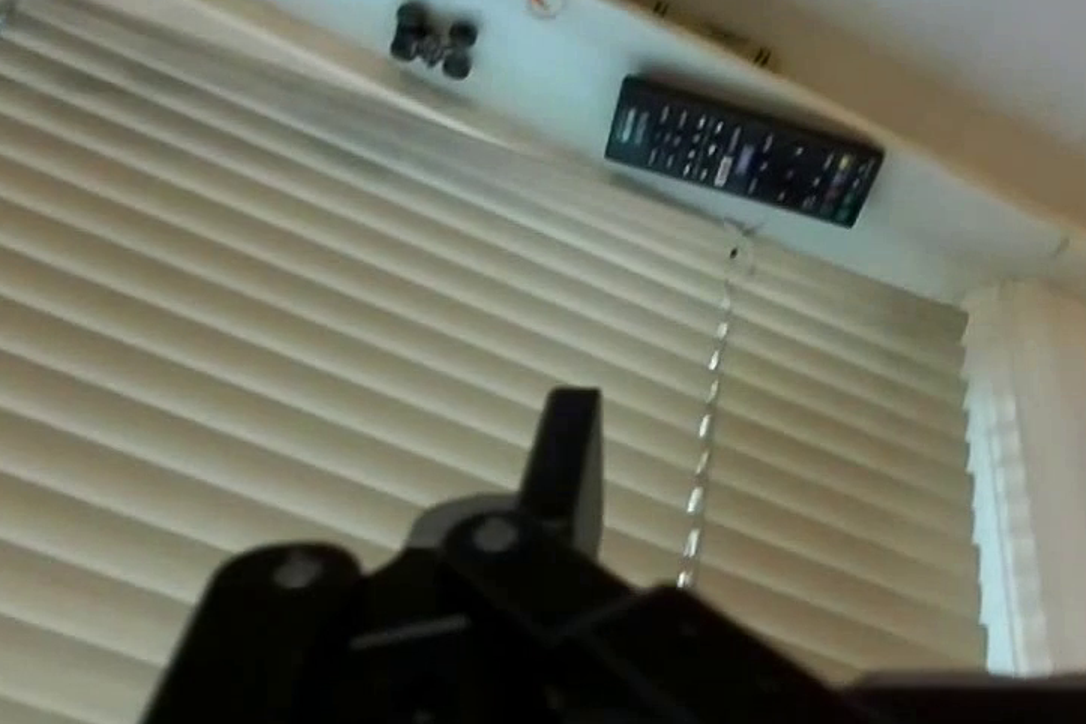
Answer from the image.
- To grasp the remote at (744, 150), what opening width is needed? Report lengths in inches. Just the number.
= 1.6
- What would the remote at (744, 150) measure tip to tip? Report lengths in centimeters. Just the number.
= 13.0
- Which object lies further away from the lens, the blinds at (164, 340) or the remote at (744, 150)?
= remote
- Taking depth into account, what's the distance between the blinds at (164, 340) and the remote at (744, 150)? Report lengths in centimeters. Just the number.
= 27.2
